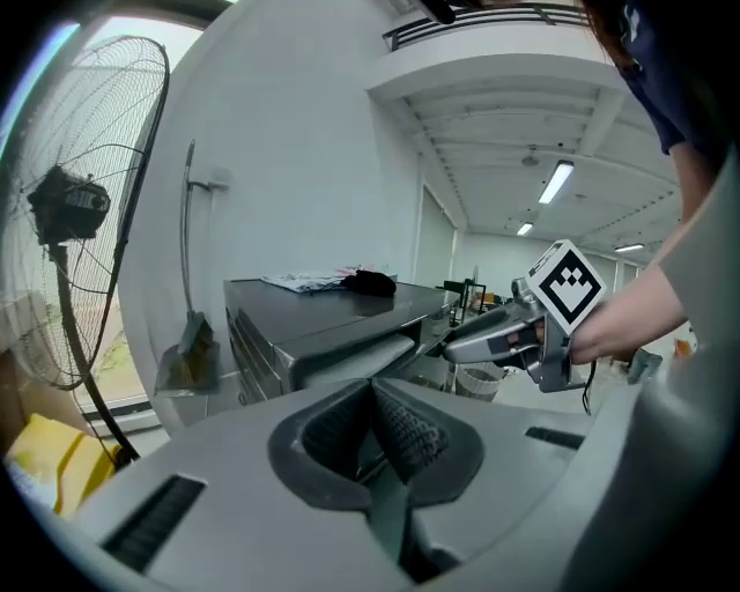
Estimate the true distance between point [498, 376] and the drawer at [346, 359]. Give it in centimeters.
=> 176.3 cm.
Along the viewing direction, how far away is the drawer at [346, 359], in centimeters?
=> 18.0 cm.
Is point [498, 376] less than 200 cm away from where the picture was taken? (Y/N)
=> Y.
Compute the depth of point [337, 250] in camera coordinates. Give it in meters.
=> 1.175 m.
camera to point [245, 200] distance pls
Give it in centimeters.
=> 64.3 cm.
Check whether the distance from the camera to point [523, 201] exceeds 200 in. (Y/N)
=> N.
